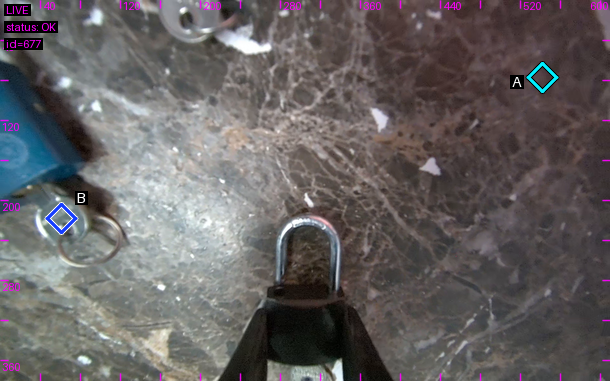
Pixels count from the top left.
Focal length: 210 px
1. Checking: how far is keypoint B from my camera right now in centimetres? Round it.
8 cm
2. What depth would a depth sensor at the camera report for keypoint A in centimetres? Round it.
8 cm
